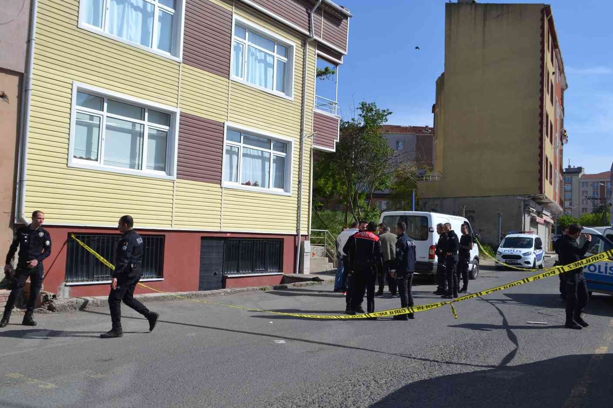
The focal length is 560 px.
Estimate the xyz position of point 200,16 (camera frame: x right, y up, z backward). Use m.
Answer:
(-2.66, 4.72, -13.94)

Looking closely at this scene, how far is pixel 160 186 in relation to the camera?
13.0 metres

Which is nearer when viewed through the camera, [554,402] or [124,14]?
[554,402]

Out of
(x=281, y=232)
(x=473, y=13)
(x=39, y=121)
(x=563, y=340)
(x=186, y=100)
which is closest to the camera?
(x=563, y=340)

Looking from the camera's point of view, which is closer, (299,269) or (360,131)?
(299,269)

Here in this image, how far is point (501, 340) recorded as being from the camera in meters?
8.04

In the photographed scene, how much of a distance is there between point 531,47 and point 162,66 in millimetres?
30640

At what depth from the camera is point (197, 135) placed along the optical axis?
1389cm

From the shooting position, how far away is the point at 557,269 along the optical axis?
8689mm

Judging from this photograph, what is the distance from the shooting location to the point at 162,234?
13.2m

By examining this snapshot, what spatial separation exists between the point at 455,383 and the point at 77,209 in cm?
849

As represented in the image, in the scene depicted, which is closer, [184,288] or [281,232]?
[184,288]

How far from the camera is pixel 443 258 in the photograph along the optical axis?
42.6 feet

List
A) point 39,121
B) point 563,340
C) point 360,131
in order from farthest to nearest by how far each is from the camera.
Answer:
point 360,131
point 39,121
point 563,340

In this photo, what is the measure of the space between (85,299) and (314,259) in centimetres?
948

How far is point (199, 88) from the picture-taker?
13.9m

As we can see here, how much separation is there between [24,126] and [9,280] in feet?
11.0

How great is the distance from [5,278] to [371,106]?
22.7 meters

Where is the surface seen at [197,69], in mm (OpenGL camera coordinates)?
(-2723, 3362, -13911)

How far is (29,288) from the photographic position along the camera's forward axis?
9294 millimetres

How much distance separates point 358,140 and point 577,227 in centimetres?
2086

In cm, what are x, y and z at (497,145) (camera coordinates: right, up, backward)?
(1286, 397, -3748)

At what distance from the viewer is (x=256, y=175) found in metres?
15.9
